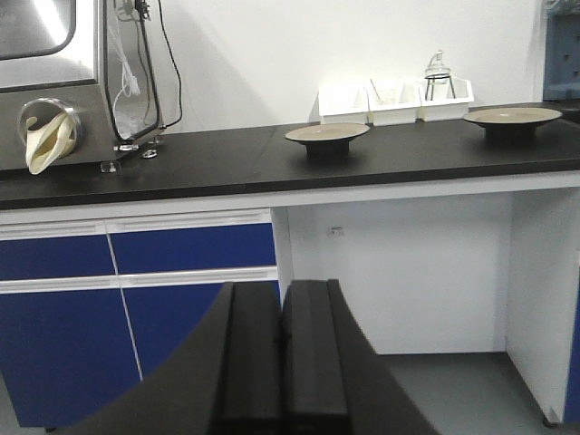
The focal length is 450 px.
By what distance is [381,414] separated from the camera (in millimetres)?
67

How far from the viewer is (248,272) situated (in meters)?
1.06

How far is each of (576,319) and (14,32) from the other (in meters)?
1.51

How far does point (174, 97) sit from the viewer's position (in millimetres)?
1676

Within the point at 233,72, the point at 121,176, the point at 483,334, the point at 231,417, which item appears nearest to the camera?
the point at 231,417

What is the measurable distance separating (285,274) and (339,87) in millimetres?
768

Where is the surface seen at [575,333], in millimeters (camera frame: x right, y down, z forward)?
(680, 311, 1036)

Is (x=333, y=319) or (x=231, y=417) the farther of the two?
(x=333, y=319)

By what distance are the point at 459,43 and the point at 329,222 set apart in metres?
0.77

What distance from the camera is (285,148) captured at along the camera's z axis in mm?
1279

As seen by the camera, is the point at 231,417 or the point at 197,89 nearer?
the point at 231,417

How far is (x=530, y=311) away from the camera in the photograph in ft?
4.09

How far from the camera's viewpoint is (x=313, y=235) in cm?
140.8

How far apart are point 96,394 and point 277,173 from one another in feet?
2.56

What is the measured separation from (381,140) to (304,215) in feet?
1.09

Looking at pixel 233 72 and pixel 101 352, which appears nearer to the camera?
pixel 101 352

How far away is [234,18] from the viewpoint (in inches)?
62.30

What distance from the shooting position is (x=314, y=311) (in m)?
0.10

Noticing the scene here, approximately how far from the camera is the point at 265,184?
974 mm

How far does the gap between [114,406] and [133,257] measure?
1.07 m

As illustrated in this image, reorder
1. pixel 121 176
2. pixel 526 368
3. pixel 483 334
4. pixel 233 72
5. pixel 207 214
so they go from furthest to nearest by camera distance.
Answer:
pixel 233 72 → pixel 483 334 → pixel 526 368 → pixel 121 176 → pixel 207 214

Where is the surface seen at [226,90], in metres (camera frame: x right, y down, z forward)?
(-0.198, -0.401, 1.664)

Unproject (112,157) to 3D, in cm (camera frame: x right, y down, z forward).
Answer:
(-43.9, -10.8, 118.3)
